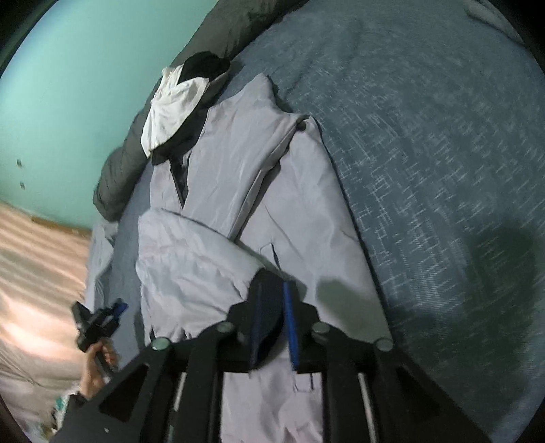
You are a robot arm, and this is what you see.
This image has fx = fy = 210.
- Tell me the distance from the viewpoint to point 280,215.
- 21.3cm.
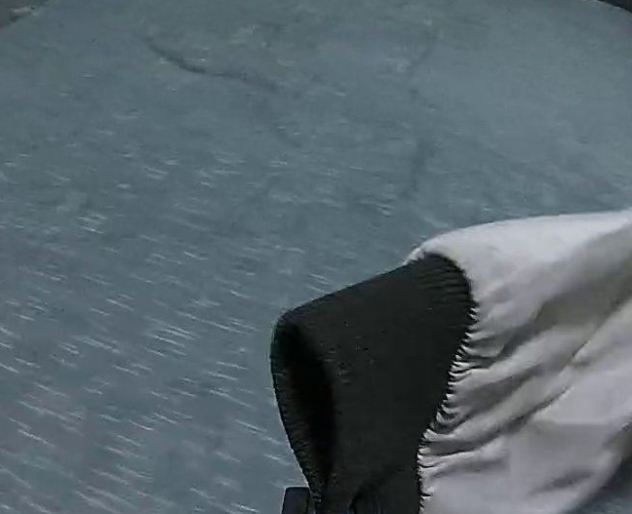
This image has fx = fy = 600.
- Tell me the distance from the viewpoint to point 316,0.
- 63.2cm.
